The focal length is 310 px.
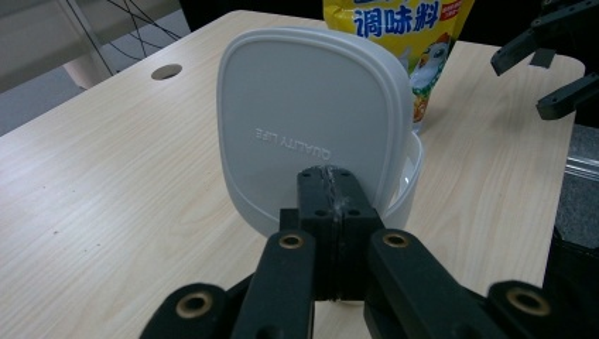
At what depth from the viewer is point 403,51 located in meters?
0.270

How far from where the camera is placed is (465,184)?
10.53 inches

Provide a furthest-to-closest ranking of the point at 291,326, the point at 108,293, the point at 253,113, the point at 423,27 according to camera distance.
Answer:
the point at 423,27, the point at 108,293, the point at 253,113, the point at 291,326

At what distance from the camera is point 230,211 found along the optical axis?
0.907 ft

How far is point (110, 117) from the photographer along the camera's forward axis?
1.340 ft

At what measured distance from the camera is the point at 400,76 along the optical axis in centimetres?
8.8

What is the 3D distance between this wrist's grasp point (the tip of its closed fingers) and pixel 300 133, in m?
0.023

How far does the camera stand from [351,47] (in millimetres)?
88

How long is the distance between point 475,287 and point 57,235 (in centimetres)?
35.0

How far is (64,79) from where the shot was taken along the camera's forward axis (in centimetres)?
144.3

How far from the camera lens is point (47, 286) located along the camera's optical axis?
243 mm

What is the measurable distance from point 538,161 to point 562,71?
0.179m

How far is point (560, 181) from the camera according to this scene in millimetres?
259

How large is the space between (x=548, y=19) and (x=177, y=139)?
0.387m

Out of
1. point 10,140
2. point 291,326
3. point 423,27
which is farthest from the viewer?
point 10,140

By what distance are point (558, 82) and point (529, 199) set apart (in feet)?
0.655

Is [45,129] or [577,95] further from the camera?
[45,129]

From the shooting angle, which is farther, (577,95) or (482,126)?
(482,126)

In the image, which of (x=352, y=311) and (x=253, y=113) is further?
(x=352, y=311)

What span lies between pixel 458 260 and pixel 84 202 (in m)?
0.342

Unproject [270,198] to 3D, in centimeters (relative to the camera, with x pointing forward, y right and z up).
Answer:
(13.9, -1.3, -1.3)

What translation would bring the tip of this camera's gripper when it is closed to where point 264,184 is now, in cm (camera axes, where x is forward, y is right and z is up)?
(2.5, -2.5, 0.1)

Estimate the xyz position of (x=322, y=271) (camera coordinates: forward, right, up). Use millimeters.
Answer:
(82, 6, -27)

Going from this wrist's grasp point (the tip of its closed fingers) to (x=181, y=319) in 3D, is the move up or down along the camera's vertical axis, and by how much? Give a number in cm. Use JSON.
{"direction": "down", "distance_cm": 1.9}

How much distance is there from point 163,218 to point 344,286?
0.785 ft

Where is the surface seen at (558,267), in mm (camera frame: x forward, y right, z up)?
(370, 315, -119)

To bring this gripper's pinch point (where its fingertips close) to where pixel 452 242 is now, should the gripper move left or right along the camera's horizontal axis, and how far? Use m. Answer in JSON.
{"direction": "right", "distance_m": 0.107}
